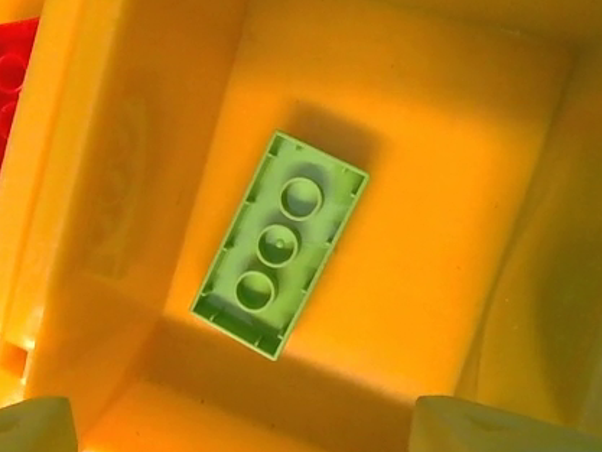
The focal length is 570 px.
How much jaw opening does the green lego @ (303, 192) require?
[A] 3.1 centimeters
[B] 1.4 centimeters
[A] 3.1 centimeters

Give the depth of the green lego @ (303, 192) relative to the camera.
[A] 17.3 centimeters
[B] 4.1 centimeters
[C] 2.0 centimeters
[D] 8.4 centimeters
[A] 17.3 centimeters

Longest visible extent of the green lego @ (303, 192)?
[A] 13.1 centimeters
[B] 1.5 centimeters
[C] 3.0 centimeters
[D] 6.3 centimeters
[D] 6.3 centimeters

